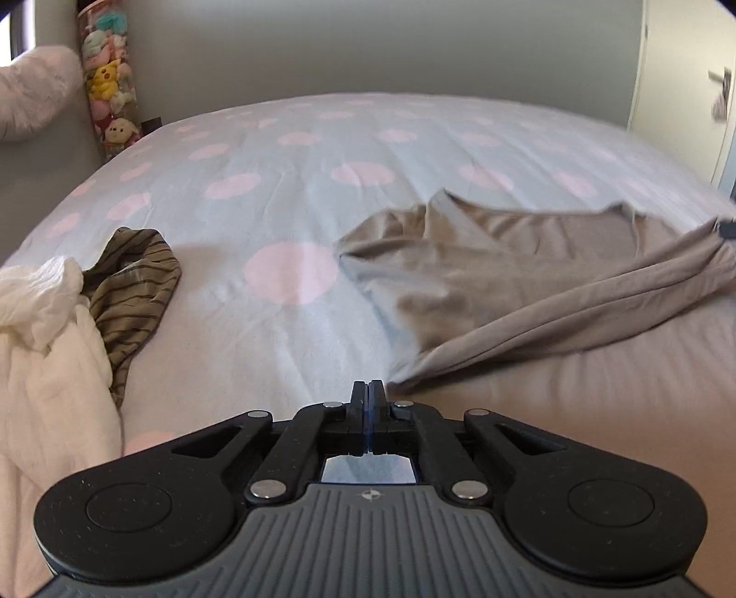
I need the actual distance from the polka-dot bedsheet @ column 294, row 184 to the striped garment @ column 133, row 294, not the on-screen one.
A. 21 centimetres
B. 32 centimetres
A
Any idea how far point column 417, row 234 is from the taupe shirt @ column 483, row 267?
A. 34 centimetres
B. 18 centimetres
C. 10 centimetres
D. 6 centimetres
D
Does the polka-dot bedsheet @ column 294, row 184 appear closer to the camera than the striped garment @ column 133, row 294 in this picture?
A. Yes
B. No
B
